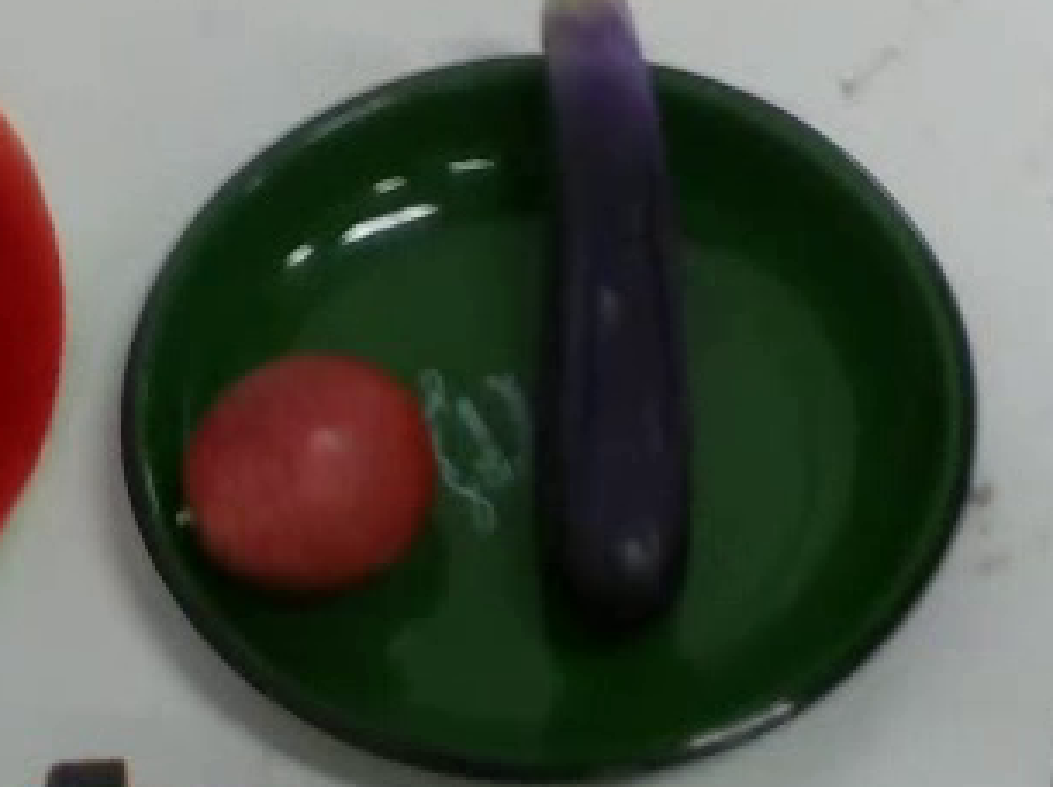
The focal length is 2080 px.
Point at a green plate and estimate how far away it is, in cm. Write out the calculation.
Position in the image: (833, 478)
Endpoints: (122, 419), (971, 419)
Span in the image = 971 - 122 = 849 px
Real span ≈ 22.0 cm
Depth = focal length × real span / span in the image = 2080 × 22.0 / 849 = 53.9 cm
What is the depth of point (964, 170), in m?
0.60
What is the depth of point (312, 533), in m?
0.52
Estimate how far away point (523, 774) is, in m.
0.51
